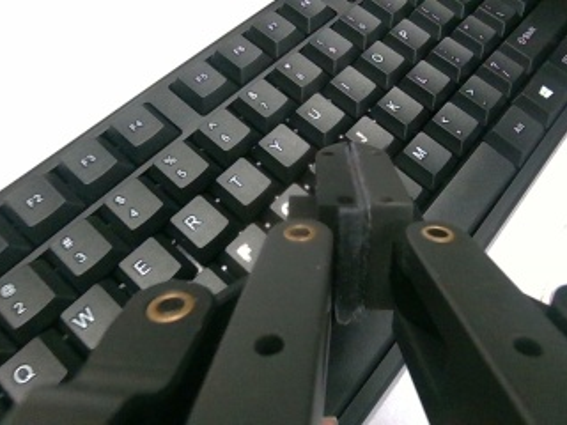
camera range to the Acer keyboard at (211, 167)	0.128 m
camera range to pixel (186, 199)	0.126 m
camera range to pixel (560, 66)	0.149 m
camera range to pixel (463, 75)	0.148 m
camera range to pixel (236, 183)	0.125 m
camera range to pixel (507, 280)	0.060 m
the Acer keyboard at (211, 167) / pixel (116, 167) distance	0.030 m
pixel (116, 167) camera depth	0.129 m
